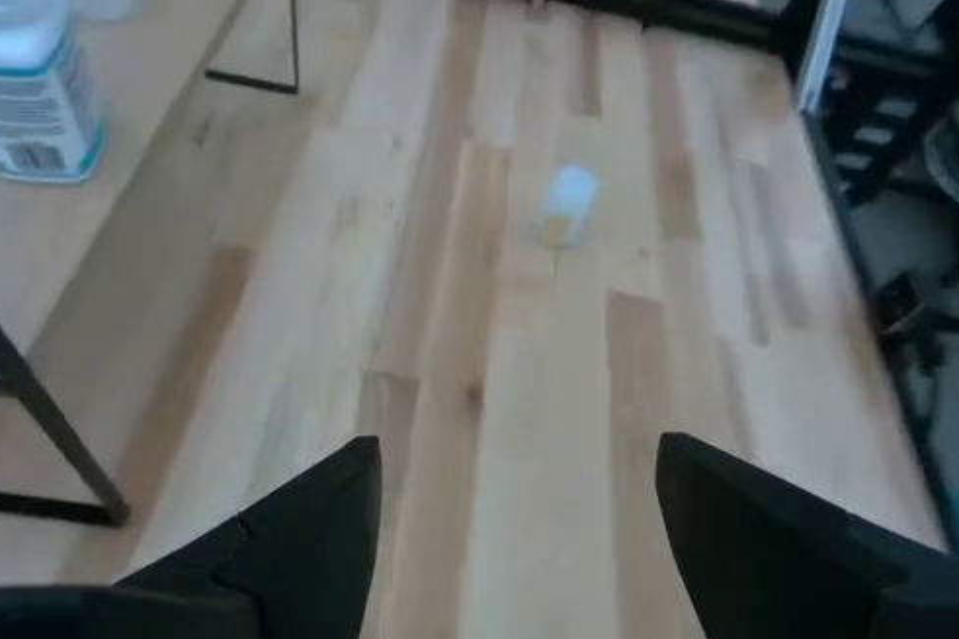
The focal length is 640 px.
Estimate the sideways and vertical offset of the white bottle @ (10,53) from the gripper's line of sight. Reply in plain English.
Getting the TCP in line with the white bottle @ (10,53) takes 17.2 centimeters to the left and 8.0 centimeters up.
